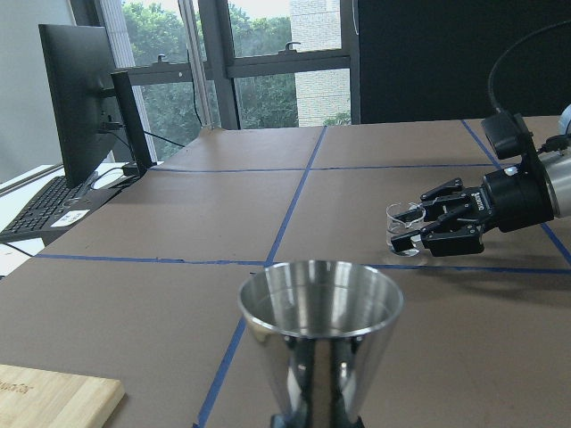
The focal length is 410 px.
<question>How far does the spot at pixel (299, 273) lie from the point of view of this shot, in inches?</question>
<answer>Roughly 10 inches from the viewpoint.</answer>
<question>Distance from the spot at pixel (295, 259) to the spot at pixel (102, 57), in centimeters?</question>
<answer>Somewhere around 84 centimeters.</answer>
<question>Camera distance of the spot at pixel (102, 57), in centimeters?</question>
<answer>I'd estimate 108 centimeters.</answer>
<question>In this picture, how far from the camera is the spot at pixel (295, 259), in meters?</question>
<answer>Around 0.60 meters.</answer>
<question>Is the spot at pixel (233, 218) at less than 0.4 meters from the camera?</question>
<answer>No.</answer>
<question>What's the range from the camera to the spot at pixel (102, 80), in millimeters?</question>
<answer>Maybe 1058 millimeters.</answer>
